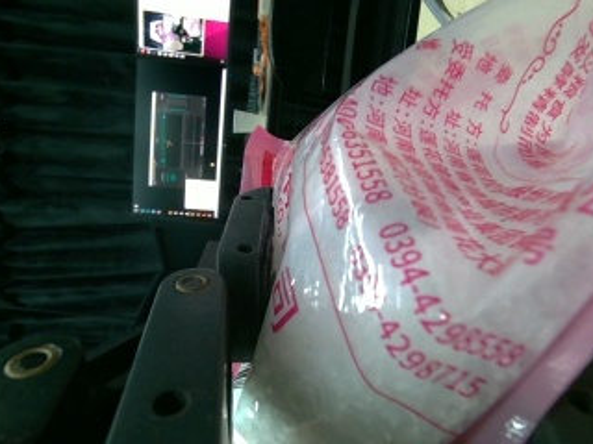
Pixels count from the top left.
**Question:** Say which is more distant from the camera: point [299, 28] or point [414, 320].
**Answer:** point [299, 28]

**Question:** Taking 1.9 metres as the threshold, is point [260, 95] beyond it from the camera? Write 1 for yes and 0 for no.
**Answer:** 0

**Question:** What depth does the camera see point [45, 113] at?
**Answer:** 1.910 metres

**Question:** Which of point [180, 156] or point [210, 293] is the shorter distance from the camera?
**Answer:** point [210, 293]

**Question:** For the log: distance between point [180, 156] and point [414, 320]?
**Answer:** 1.751 metres

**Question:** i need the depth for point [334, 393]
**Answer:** 0.068 metres

